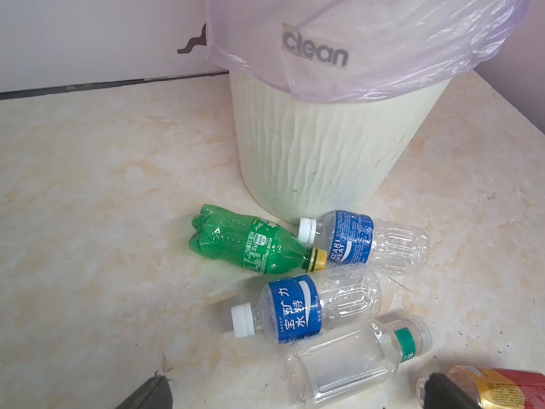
Q1. In the image, should the green bottle at pixel column 246, row 240 move up or down to reach the round cream-white ribbed plastic bin at pixel column 319, row 153?
A1. up

Q2. Given a maximum fingertip travel of 50 centimetres, is the yellow cap at pixel column 319, row 256 out of reach of the gripper? (Y/N)
A2. N

Q3. Should the gripper move right or left so that it ends up closer to the green bottle at pixel column 246, row 240?
A3. left

Q4. Are the jaws located right of the round cream-white ribbed plastic bin at pixel column 319, row 153 in this frame? (Y/N)
A4. N

